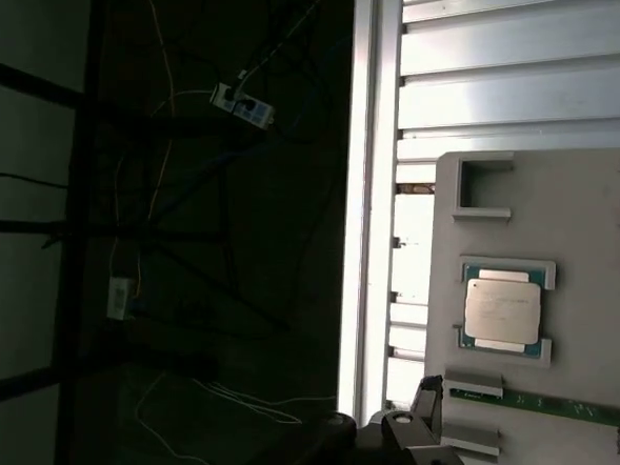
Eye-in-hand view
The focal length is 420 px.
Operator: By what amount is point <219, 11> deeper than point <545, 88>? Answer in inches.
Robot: 40 inches
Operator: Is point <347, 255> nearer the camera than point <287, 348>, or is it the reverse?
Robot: point <347, 255>
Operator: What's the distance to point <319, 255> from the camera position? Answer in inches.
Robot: 43 inches
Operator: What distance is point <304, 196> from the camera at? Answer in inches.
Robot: 44 inches
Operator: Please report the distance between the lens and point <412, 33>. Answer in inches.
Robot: 11 inches
